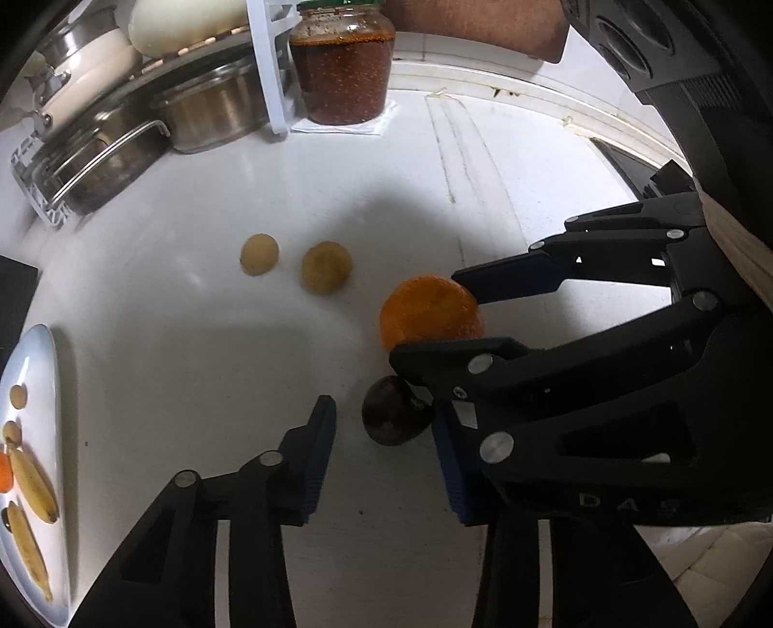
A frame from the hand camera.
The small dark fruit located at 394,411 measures 27 mm across.
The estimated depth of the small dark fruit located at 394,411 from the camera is 109 mm.
